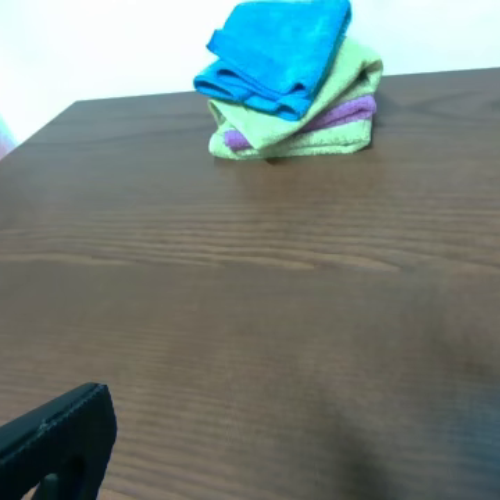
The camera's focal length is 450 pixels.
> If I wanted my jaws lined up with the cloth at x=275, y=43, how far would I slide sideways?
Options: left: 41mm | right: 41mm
left: 41mm
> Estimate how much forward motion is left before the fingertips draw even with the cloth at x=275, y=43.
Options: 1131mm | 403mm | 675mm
403mm
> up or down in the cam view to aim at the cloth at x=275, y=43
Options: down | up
up
